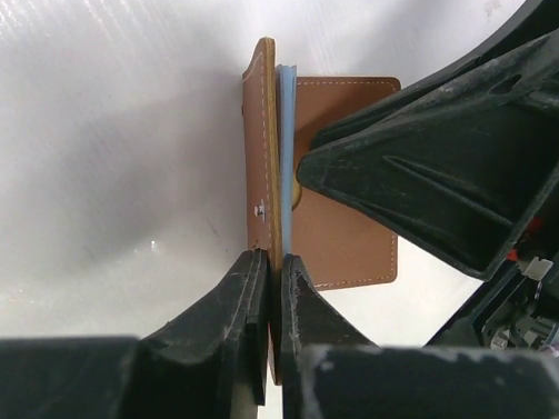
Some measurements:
Depth check: which is nearer the camera, the surface at (356, 61) or the surface at (38, 271)? -> The surface at (38, 271).
Identify the one closer to the camera: the surface at (120, 168) or the surface at (286, 41). -> The surface at (120, 168).
What depth does the camera see the surface at (159, 3) at? -> 16.7 cm.
Is the surface at (189, 177) nearer the camera than the surface at (125, 15), or is it the reverse? -> The surface at (125, 15).
How far would I have to move to get from the surface at (159, 3) to the surface at (125, 15) in a straight line? -> 1.4 cm.
